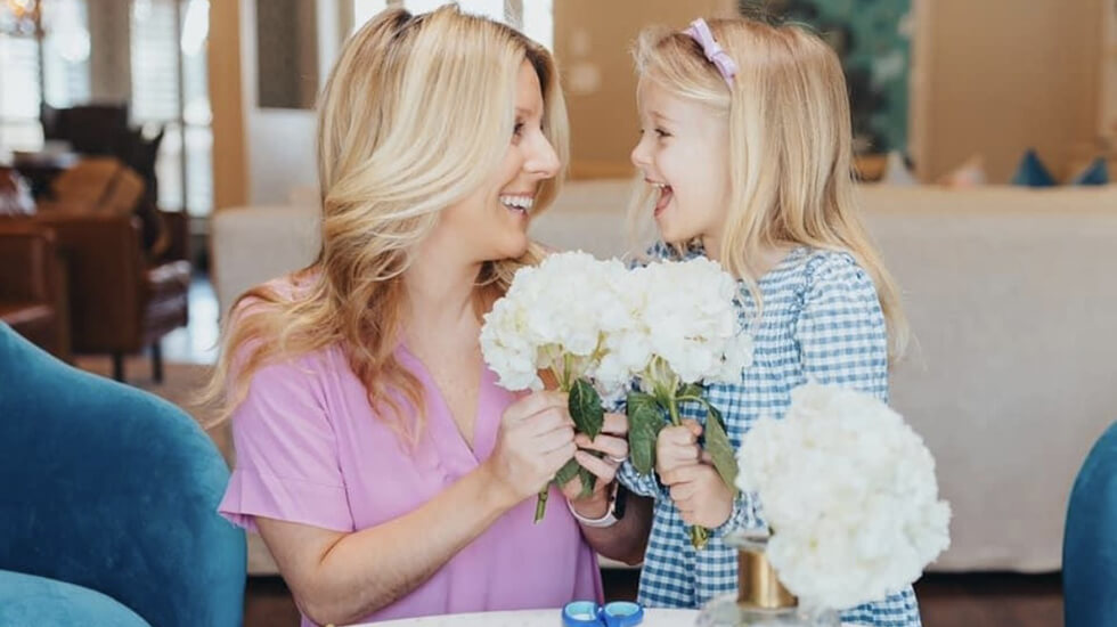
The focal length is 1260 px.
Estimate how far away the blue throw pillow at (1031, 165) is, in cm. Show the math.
Opposite edges: (1011, 182), (1057, 182)
True span ≈ 21.8 cm
Span in pixels = 1057 - 1011 = 46 px
Distance = focal length × true span / span in pixels = 1260 × 21.8 / 46 = 597.1 cm
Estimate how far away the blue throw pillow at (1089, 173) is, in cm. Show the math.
Opposite edges: (1069, 182), (1110, 182)
True span ≈ 17.7 cm
Span in pixels = 1110 - 1069 = 41 px
Distance = focal length × true span / span in pixels = 1260 × 17.7 / 41 = 544.0 cm
